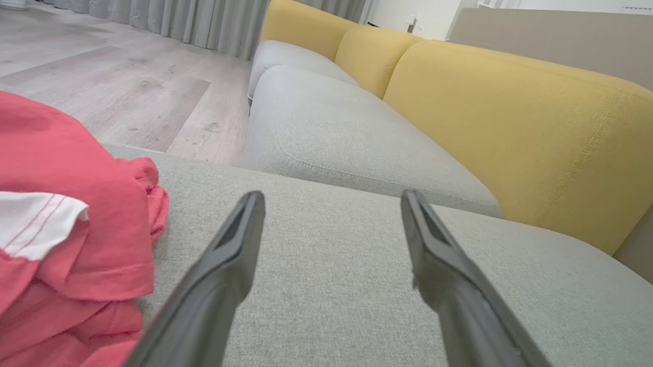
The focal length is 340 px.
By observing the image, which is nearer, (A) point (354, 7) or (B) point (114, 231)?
(B) point (114, 231)

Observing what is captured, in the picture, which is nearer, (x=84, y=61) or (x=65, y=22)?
(x=84, y=61)

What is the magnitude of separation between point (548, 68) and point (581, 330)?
2.524ft

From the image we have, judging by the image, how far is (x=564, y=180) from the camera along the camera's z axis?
73.1cm

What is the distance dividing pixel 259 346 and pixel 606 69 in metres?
1.251

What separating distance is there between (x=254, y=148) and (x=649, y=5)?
1.463m

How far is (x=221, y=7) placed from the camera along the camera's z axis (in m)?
3.256

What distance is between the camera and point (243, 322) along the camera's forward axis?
0.731 ft

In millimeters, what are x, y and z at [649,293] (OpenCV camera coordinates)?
(486, 167, 495)

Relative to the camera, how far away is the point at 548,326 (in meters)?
0.322

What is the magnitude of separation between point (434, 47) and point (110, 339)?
152.7cm

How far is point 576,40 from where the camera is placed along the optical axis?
3.601 feet

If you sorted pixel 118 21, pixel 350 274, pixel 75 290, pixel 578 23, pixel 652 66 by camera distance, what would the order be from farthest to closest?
pixel 118 21 > pixel 578 23 > pixel 652 66 > pixel 350 274 > pixel 75 290

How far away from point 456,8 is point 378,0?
1470mm

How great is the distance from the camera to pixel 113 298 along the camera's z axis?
0.157 metres

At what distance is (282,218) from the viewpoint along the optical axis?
34.7 cm

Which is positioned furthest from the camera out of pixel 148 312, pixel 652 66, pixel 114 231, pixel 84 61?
pixel 84 61

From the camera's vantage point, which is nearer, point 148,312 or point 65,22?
point 148,312

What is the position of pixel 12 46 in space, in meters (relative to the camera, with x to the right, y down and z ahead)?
(-1.603, -0.700, 1.681)

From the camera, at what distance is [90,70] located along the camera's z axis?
1.726 metres

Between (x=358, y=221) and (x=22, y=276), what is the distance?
305 millimetres

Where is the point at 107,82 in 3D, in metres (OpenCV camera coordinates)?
(-1.064, -0.490, 1.646)

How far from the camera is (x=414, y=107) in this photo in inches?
54.59
